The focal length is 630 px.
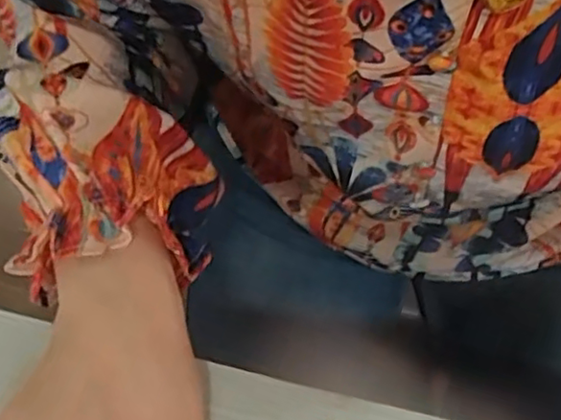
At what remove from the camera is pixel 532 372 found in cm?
47.6

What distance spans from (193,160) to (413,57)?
0.410 feet

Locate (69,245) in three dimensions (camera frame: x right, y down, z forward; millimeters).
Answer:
(-89, 15, 278)

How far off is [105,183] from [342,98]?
0.378 ft

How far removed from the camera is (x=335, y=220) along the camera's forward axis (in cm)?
44.4

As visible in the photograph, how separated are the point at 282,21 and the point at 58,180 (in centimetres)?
12.7

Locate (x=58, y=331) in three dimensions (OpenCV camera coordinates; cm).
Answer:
(-9.3, 5.1, 27.2)

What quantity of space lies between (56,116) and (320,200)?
20.0cm

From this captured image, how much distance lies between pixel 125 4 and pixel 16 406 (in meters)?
0.196

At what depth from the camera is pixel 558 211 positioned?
381 mm

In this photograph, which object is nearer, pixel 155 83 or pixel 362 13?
pixel 362 13

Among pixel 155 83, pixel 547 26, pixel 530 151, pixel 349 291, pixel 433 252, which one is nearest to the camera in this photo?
pixel 547 26

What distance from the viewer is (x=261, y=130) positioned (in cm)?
41.7

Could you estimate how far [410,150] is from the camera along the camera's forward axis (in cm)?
31.6

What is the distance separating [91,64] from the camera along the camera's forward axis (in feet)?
1.099

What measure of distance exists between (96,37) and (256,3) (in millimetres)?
103

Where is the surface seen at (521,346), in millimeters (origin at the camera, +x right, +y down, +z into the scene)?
(196, 111, 488)

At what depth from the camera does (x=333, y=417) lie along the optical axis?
0.304 meters

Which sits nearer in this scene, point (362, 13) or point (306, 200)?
point (362, 13)

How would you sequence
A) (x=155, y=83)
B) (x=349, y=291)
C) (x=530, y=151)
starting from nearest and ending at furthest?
(x=530, y=151)
(x=155, y=83)
(x=349, y=291)

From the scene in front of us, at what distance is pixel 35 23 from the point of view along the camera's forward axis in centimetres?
33.5

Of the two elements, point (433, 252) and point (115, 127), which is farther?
point (433, 252)

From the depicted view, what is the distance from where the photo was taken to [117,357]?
252 mm
